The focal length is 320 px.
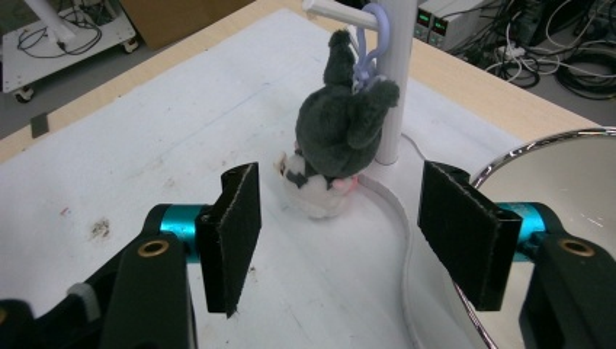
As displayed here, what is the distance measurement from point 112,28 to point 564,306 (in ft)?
6.85

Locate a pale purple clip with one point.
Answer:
(371,44)

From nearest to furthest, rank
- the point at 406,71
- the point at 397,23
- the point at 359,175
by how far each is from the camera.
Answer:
the point at 397,23
the point at 406,71
the point at 359,175

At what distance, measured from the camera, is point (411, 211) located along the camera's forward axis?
24.0 centimetres

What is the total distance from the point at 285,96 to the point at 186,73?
15.0 centimetres

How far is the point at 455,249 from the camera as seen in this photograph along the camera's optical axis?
8.7 cm

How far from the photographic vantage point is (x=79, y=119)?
1.360ft

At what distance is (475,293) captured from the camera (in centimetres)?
7.8

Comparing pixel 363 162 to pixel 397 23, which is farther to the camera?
pixel 363 162

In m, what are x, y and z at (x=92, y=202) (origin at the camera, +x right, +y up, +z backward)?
(-0.212, -0.028, -0.309)

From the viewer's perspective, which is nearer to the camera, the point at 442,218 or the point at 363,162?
the point at 442,218

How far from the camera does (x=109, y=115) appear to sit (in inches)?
15.08

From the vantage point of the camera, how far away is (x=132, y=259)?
0.200 feet

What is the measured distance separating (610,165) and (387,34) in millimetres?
129

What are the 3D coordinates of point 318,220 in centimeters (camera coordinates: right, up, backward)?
(0.9, -3.8, -25.9)

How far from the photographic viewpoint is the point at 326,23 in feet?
1.38

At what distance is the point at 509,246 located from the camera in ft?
0.23
